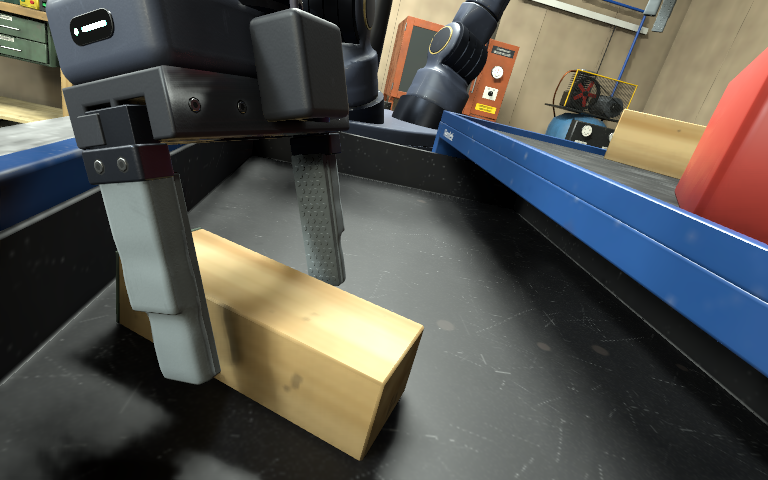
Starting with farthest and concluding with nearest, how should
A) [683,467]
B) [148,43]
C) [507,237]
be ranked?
1. [507,237]
2. [683,467]
3. [148,43]

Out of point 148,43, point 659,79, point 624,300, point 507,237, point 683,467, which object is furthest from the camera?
point 659,79

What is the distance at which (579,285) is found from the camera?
40.2 cm

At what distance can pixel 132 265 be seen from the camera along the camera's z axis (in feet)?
0.447

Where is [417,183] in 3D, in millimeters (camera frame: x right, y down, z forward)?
(50, -85, 617)

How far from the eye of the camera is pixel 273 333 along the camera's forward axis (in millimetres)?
164

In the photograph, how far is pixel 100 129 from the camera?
125mm

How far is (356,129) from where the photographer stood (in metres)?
0.688

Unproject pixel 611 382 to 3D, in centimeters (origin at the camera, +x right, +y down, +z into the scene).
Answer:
(14.3, 9.0, 25.8)

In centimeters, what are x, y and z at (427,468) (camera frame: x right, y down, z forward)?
(1.8, 9.4, 16.8)

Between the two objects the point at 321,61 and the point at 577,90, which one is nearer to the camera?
the point at 321,61

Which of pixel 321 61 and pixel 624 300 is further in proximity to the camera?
pixel 624 300

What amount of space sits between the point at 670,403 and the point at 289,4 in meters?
0.300

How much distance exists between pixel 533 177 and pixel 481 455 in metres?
0.204

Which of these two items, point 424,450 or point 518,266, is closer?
point 424,450

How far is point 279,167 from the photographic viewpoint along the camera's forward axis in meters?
0.552

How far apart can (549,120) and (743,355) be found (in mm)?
4088

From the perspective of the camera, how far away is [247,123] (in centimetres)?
14.6

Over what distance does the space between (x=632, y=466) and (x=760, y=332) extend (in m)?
0.096

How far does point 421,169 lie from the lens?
60.9cm

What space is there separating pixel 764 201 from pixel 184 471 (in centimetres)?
25.0

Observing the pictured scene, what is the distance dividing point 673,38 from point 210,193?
4556 mm

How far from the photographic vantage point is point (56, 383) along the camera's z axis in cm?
16.4
